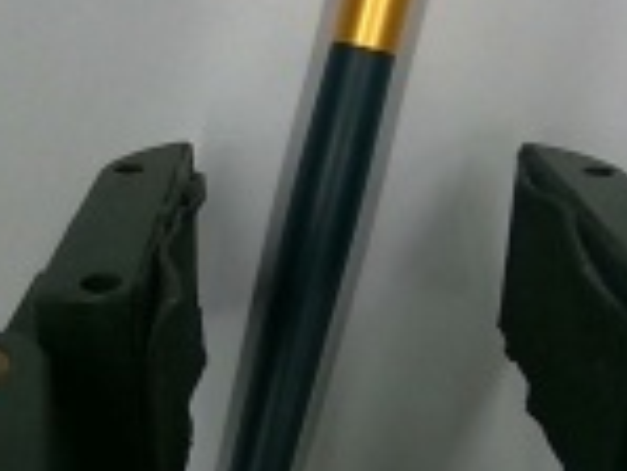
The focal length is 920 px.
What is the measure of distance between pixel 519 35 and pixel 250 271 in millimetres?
44

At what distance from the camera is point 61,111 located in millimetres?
109

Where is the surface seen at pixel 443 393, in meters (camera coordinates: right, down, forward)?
(0.017, 0.020, 0.117)

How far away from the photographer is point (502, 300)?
4.41 inches

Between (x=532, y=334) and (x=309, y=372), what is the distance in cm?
3.0

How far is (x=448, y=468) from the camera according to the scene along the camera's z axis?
11.9 centimetres

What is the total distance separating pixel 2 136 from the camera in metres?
0.109

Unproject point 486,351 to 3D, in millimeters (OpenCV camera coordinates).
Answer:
(22, 15, 117)

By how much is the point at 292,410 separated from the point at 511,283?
0.031 metres

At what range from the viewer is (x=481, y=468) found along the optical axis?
0.390ft

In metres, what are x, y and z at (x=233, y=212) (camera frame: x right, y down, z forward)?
(-0.010, -0.003, 0.112)

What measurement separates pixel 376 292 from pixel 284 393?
17 mm

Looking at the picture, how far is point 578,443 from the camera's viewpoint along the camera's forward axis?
3.31 inches

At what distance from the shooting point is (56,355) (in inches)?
2.88

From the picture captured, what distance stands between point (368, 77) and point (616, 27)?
0.033 metres

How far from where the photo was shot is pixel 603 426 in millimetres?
78

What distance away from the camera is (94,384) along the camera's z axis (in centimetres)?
7.4

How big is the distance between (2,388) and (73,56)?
0.172 ft
